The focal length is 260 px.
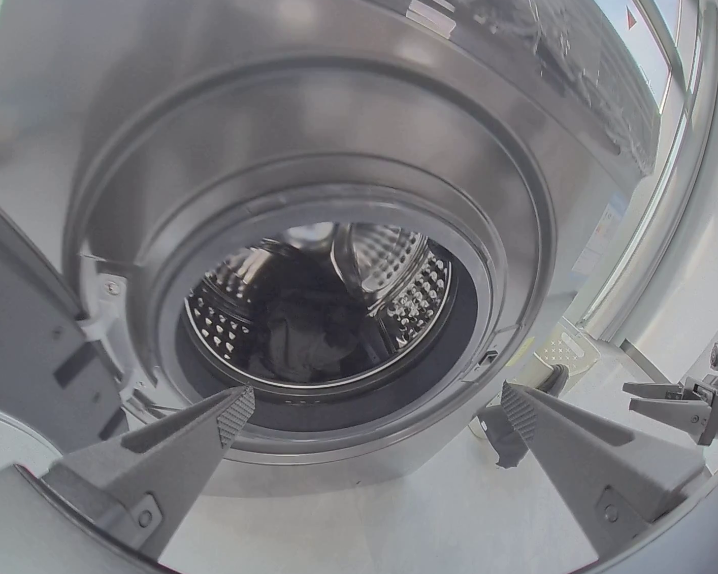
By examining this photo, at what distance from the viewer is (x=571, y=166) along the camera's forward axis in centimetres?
16.0

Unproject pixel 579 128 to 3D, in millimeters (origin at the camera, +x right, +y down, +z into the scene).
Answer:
(169, -117, 139)

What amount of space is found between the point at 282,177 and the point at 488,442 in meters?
0.916

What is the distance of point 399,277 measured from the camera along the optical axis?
0.592 meters

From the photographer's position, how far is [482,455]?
676mm

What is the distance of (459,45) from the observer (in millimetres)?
98

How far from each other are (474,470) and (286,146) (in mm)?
862

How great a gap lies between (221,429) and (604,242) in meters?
0.386

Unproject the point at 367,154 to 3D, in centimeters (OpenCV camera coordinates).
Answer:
(0.5, -7.5, 13.8)

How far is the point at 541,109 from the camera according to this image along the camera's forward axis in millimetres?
127

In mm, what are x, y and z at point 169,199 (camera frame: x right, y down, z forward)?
(-107, -46, 124)

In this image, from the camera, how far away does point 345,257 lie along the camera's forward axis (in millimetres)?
514

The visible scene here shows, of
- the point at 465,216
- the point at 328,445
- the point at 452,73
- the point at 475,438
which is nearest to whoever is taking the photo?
the point at 452,73

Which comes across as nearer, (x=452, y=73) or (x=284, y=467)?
(x=452, y=73)

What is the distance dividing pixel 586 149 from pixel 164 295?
0.340 m

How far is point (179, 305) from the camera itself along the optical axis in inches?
6.41

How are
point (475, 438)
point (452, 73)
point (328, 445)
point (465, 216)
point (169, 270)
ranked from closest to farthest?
1. point (452, 73)
2. point (169, 270)
3. point (465, 216)
4. point (328, 445)
5. point (475, 438)

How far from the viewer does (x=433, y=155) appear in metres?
0.145

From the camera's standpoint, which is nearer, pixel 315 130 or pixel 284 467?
pixel 315 130

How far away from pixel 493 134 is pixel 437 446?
534 millimetres

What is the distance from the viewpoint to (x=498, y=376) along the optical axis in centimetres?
34.0

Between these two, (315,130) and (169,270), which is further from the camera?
(169,270)

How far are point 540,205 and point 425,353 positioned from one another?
0.775 feet
